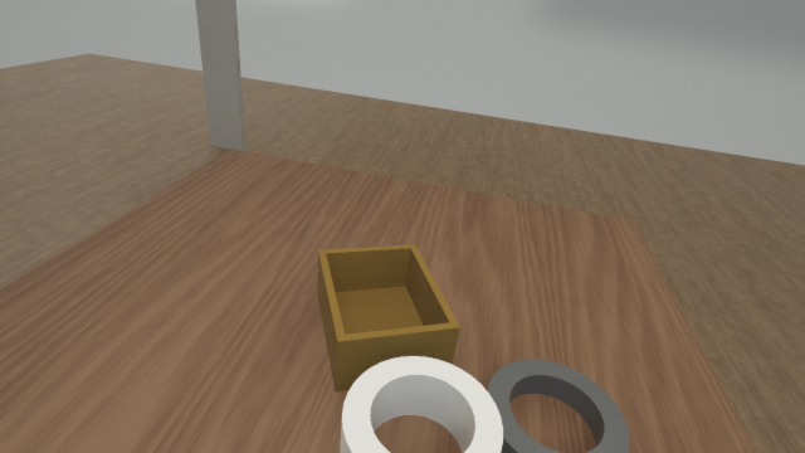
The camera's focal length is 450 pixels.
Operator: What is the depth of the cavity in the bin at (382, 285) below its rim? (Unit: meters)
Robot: 0.052 meters
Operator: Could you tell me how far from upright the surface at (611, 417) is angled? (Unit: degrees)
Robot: 90 degrees
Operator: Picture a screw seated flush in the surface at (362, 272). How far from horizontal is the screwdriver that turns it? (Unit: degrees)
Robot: 0 degrees
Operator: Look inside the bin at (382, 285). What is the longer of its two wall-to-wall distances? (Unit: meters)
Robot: 0.122 meters
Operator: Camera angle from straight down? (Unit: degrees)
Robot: 61 degrees
